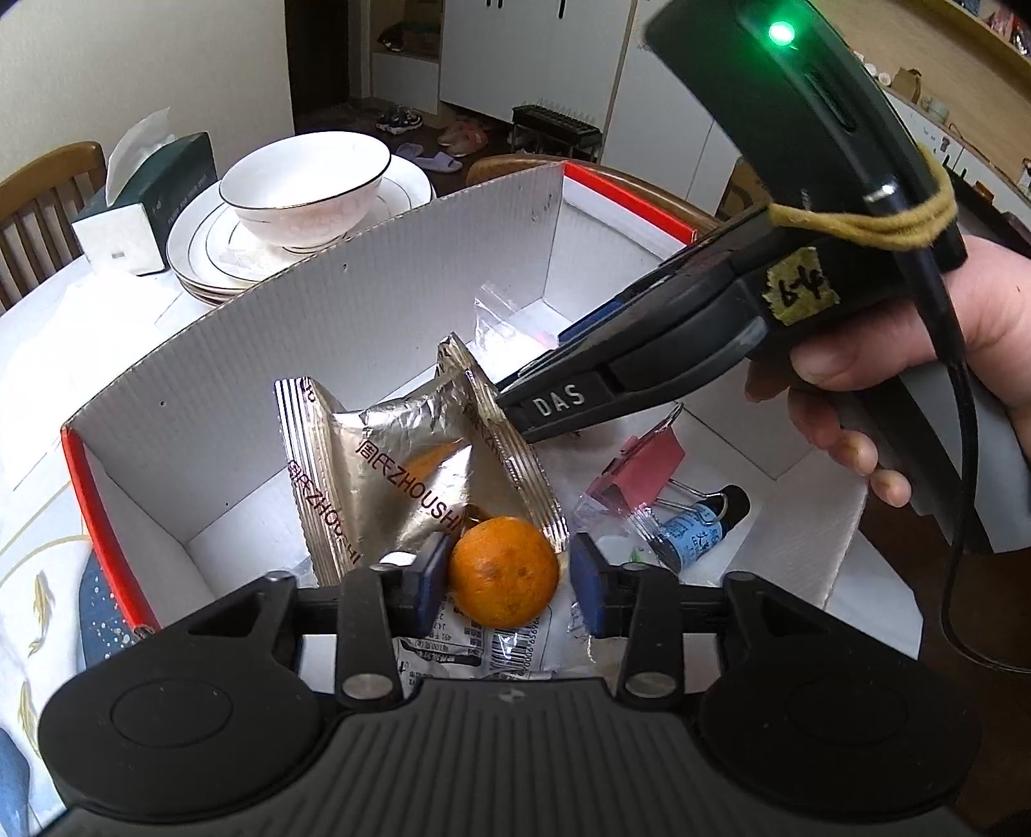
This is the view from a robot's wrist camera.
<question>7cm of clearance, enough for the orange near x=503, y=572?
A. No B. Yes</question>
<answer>B</answer>
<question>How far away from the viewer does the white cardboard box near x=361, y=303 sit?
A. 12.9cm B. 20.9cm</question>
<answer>B</answer>
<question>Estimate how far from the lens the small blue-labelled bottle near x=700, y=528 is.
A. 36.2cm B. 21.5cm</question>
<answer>B</answer>
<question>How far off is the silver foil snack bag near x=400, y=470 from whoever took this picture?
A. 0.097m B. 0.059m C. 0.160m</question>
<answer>C</answer>
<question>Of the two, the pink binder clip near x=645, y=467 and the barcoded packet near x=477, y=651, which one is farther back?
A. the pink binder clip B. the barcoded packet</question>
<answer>A</answer>
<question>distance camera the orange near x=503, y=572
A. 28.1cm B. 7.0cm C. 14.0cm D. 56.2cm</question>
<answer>C</answer>
